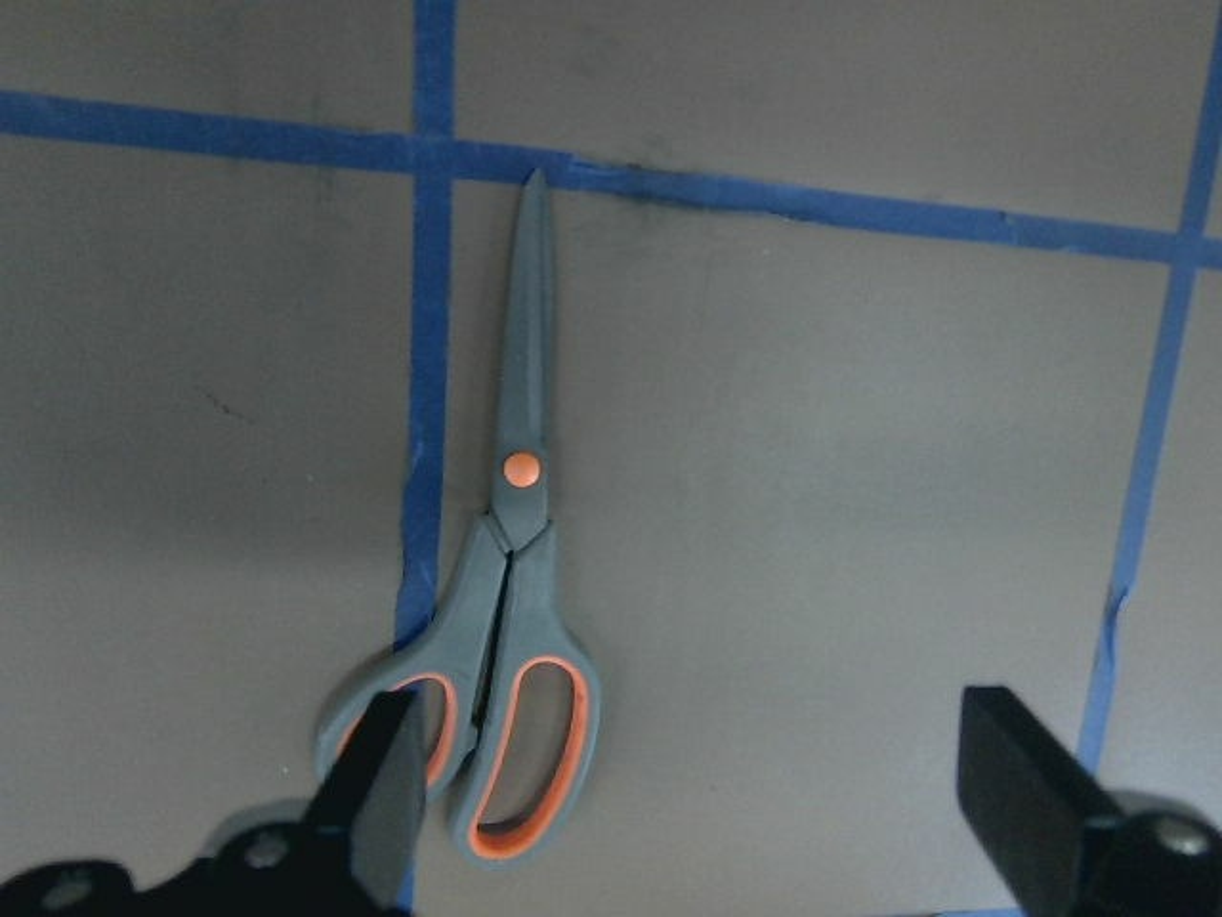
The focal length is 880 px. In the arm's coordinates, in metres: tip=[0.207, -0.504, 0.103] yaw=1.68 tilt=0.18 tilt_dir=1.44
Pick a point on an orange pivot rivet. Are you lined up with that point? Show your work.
Orange pivot rivet: at (524, 469)
Going straight down, the gripper lands at: (597, 603)
Offset right in the picture: about -0.021 m
Offset up in the picture: about 0.043 m
Picture right, in the arm's axes = (cos(yaw), sin(yaw)) = (cos(1.68), sin(1.68)) = (-0.109, 0.994)
Picture up, in the arm's axes = (-sin(yaw), cos(yaw)) = (-0.994, -0.109)
Move = offset right * picture right + offset up * picture up = -0.021 * (-0.109, 0.994) + 0.043 * (-0.994, -0.109) = (-0.040, -0.026) m
Target = tip + move = (0.207, -0.504) + (-0.040, -0.026) = (0.167, -0.530) m
Distance to move = sqrt((-0.040)^2 + (-0.026)^2) = 0.048 m
Lined up (within 0.02 m)? 0.048 >= 0.02, so no
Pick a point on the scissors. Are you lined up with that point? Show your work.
Scissors: at (499, 629)
Going straight down, the gripper lands at: (597, 603)
Offset right in the picture: about -0.030 m
Offset up in the picture: about -0.005 m
Picture right, in the arm's axes = (cos(yaw), sin(yaw)) = (cos(1.68), sin(1.68)) = (-0.109, 0.994)
Picture up, in the arm's axes = (-sin(yaw), cos(yaw)) = (-0.994, -0.109)
Move = offset right * picture right + offset up * picture up = -0.030 * (-0.109, 0.994) + (-0.005) * (-0.994, -0.109) = (0.008, -0.029) m
Target = tip + move = (0.207, -0.504) + (0.008, -0.029) = (0.215, -0.533) m
Distance to move = sqrt(0.008^2 + (-0.029)^2) = 0.030 m
Lined up (within 0.02 m)? 0.030 >= 0.02, so no
